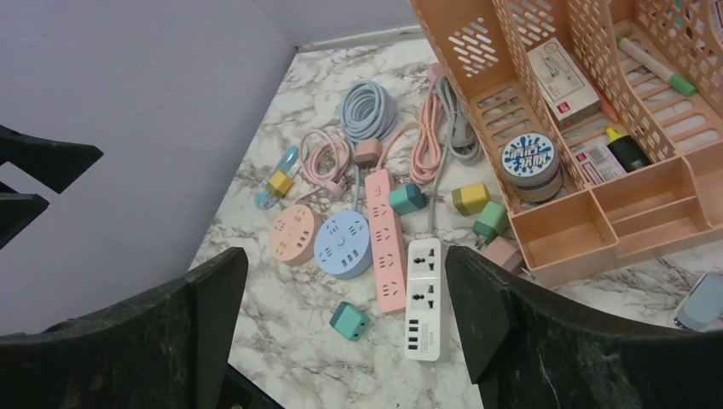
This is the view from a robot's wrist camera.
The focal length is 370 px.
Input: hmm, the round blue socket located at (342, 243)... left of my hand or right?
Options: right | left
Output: left
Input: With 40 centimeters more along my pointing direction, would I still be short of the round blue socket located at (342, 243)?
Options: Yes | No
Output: No
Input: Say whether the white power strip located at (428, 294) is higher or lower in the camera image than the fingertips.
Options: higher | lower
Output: lower
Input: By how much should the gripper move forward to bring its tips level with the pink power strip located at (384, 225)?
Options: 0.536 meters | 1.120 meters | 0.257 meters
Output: 0.257 meters
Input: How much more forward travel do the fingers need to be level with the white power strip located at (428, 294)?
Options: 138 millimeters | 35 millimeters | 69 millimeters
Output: 138 millimeters
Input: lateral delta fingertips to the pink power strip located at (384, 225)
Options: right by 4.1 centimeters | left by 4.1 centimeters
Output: right by 4.1 centimeters
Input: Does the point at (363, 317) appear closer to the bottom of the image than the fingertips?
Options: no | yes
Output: yes
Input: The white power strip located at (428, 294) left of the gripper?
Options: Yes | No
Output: No
